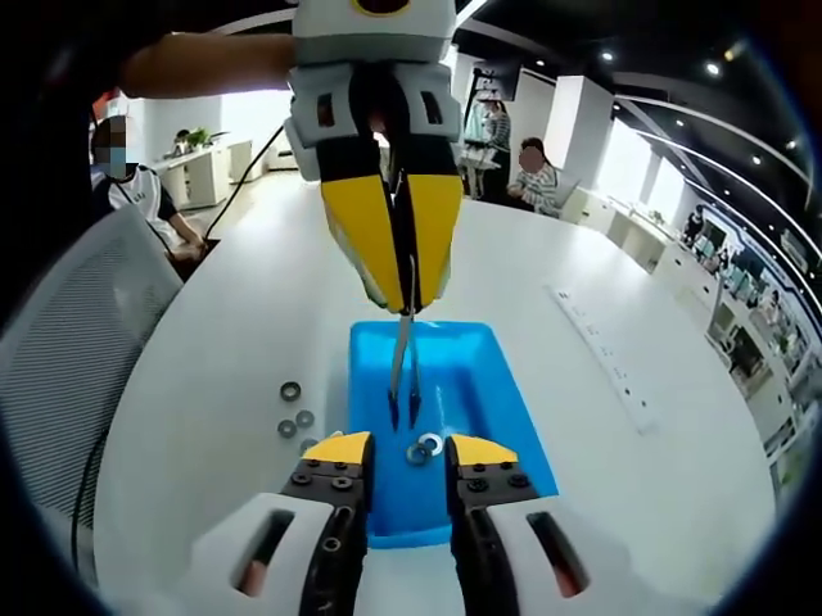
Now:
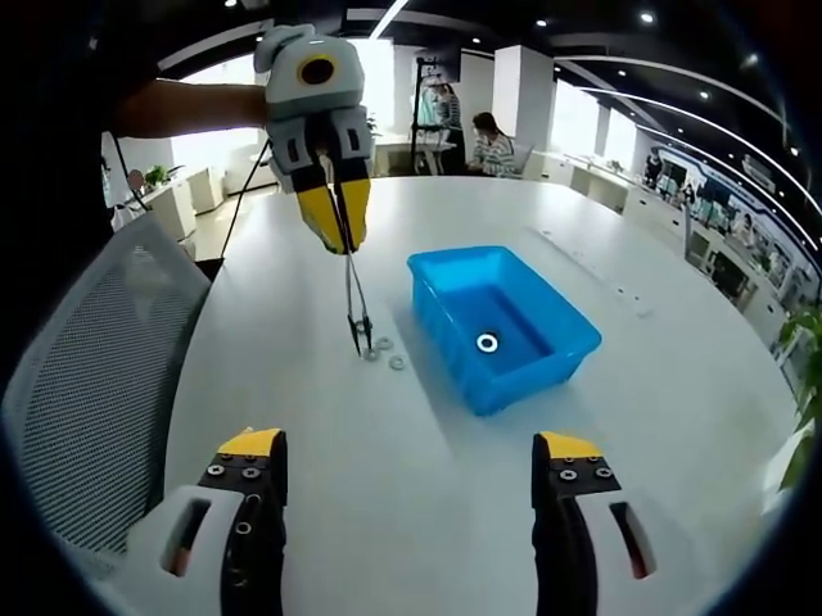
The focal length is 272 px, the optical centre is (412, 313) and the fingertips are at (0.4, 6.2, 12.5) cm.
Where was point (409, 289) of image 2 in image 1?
[345, 361]
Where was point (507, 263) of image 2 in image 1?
[485, 348]
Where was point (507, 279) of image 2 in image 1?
[481, 367]
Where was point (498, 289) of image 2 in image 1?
[470, 376]
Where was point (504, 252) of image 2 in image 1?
[485, 332]
